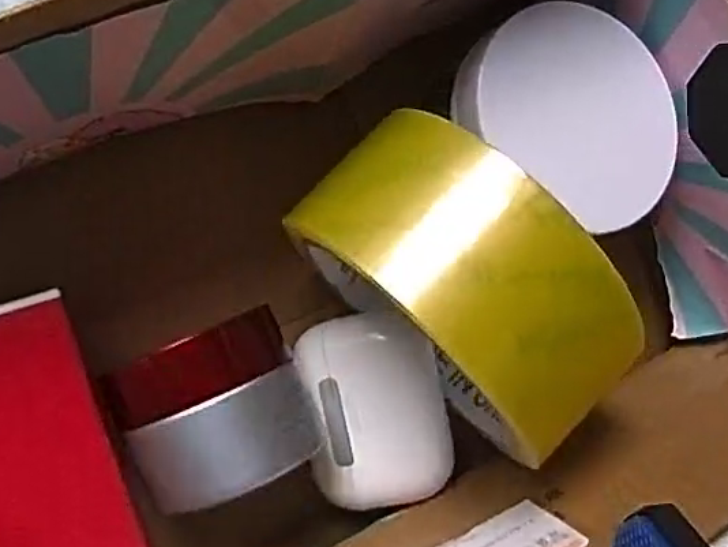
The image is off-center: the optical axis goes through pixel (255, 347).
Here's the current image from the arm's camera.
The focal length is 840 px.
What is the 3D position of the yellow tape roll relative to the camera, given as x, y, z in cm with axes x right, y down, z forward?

(3.6, -1.1, 18.5)

